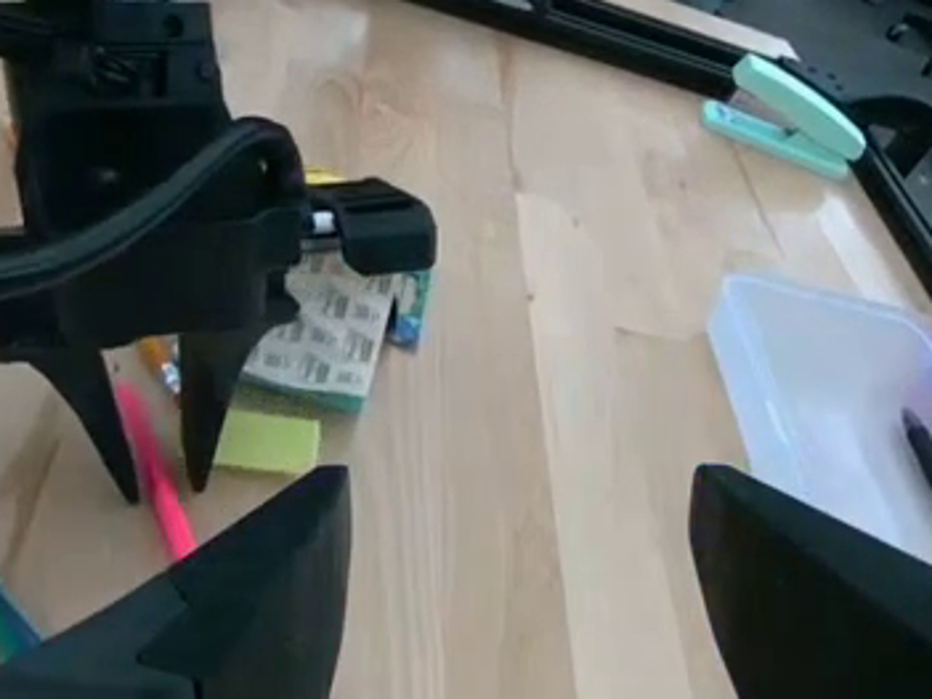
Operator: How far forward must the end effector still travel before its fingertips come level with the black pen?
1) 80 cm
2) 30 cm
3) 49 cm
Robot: 2)
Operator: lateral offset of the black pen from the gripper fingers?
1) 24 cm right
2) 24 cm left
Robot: 1)
